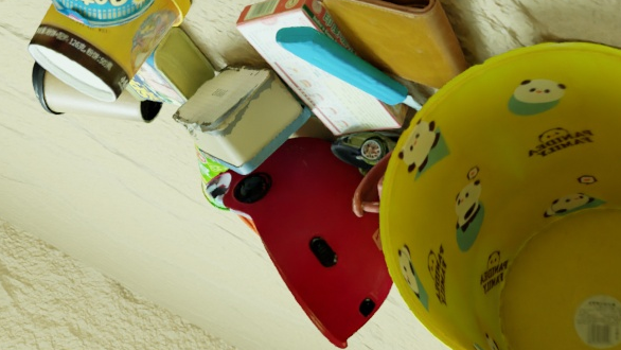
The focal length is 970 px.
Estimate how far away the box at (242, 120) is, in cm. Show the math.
Opposite edges: (199, 152), (279, 78)
Actual size parallel to the image plane ≈ 10.4 cm
Apparent size = √((279 − 199)² + (152 − 78)²) = 109 px
Distance from the camera = focal length × actual size / apparent size = 970 × 10.4 / 109 = 92.6 cm
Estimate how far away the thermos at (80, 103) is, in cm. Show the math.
Opposite edges: (31, 76), (157, 116)
Actual size parallel to the image plane ≈ 15.3 cm
Apparent size = √((157 − 31)² + (116 − 76)²) = 132 px
Distance from the camera = focal length × actual size / apparent size = 970 × 15.3 / 132 = 112.4 cm
